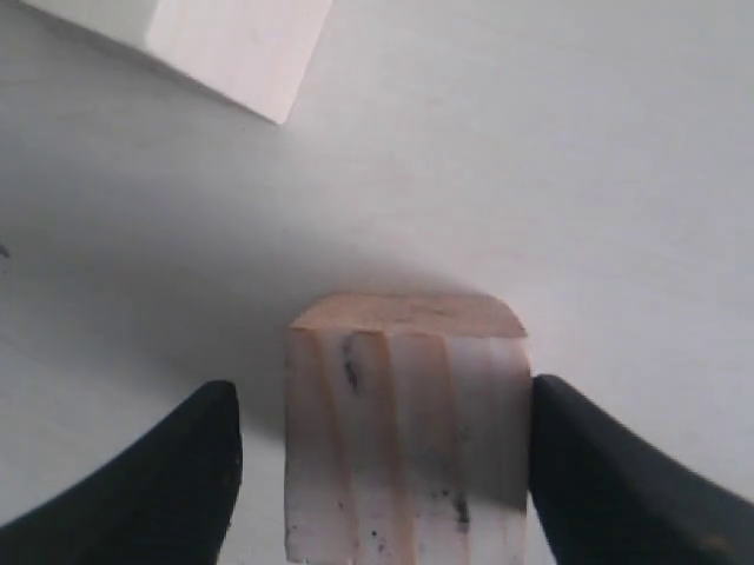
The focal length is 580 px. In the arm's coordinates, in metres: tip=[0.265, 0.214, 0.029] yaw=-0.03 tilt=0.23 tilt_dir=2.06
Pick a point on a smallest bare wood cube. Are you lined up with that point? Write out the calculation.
Smallest bare wood cube: at (409, 387)
Spot straight below the gripper: (382, 422)
Offset right in the picture ≈ 0.005 m
Offset up in the picture ≈ 0.009 m
Picture right, in the arm's axes = (cos(yaw), sin(yaw)) = (cos(-0.03), sin(-0.03)) = (1.000, -0.030)
Picture up, in the arm's axes = (-sin(yaw), cos(yaw)) = (0.030, 1.000)
Move = offset right × picture right + offset up × picture up = 0.005 × (1.000, -0.030) + 0.009 × (0.030, 1.000) = (0.005, 0.009) m
Target = tip + move = (0.265, 0.214) + (0.005, 0.009) = (0.270, 0.223) m
Distance to move = √(0.005² + 0.009²) = 0.010 m
Lined up (within 0.02 m)? 0.010 < 0.02, so yes
